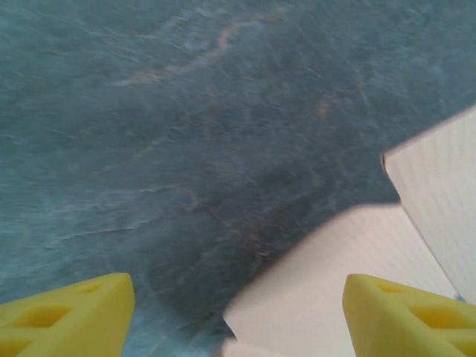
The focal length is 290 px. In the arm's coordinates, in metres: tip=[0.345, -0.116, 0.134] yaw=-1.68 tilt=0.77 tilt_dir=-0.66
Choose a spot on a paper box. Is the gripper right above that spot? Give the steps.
Paper box: at (417, 243)
Going straight down, the gripper lands at: (160, 259)
Gap right in the image ≈ 0.093 m
Gap up in the image ≈ 0.011 m
Image right, in the arm's axes = (cos(yaw), sin(yaw)) = (cos(-1.68), sin(-1.68)) = (-0.109, -0.994)
Image up, in the arm's axes = (-sin(yaw), cos(yaw)) = (0.994, -0.109)
Move = gap right × image right + gap up × image up = 0.093 × (-0.109, -0.994) + 0.011 × (0.994, -0.109) = (0.001, -0.094) m
Goal = tip + move = (0.345, -0.116) + (0.001, -0.094) = (0.346, -0.210) m
Distance to move = √(0.001² + (-0.094)²) = 0.094 m
Lined up (within 0.02 m)? 0.094 ≥ 0.02, so no
